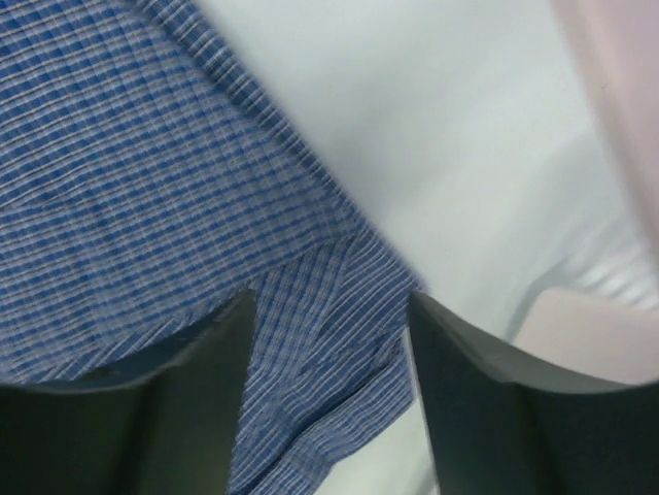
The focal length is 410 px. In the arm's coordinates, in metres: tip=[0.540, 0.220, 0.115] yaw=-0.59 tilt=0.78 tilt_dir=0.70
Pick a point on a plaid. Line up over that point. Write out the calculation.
Plaid: at (161, 191)
Spot straight below the gripper: (293, 255)
Gap right in the image ≈ -0.066 m
Gap up in the image ≈ 0.035 m
Image right, in the arm's axes = (cos(yaw), sin(yaw)) = (cos(-0.59), sin(-0.59)) = (0.831, -0.556)
Image up, in the arm's axes = (-sin(yaw), cos(yaw)) = (0.556, 0.831)
Move = gap right · image right + gap up · image up = -0.066 · (0.831, -0.556) + 0.035 · (0.556, 0.831) = (-0.035, 0.066) m
New position = tip + move = (0.540, 0.220) + (-0.035, 0.066) = (0.505, 0.286) m
Distance to move = √((-0.035)² + 0.066²) = 0.075 m
Already lined up (within 0.02 m)? 0.075 ≥ 0.02, so no
